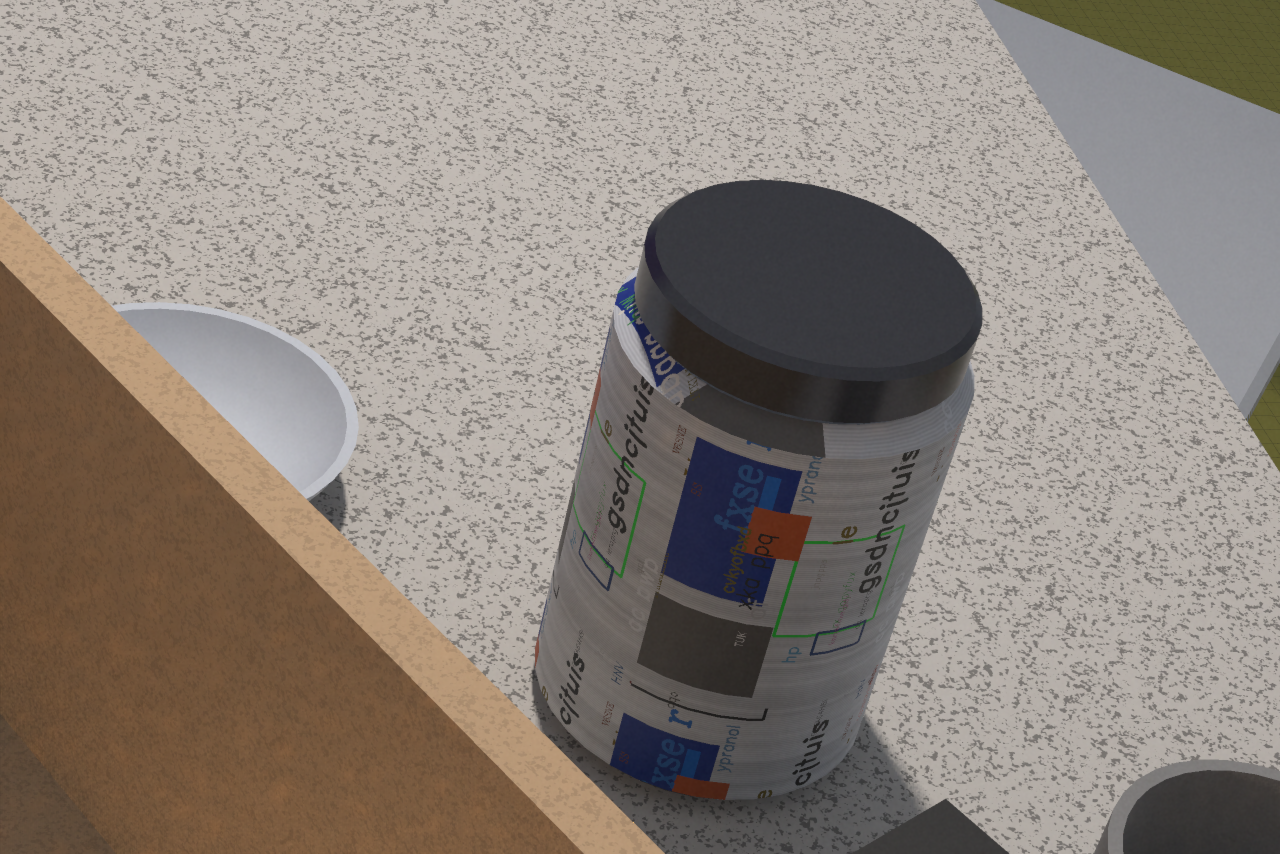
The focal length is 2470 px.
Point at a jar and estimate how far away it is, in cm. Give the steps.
Pixel: (755, 486)
Opposite edges: (649, 783), (845, 193)
Size in pixels = √((845 - 649)² + (783 - 193)²) = 622 px
True size ≈ 14.4 cm
Depth = focal length · true size / size in pixels = 2470 · 14.4 / 622 = 57.2 cm
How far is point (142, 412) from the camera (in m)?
0.465
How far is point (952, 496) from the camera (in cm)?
70.1
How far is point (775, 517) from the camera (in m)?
0.526
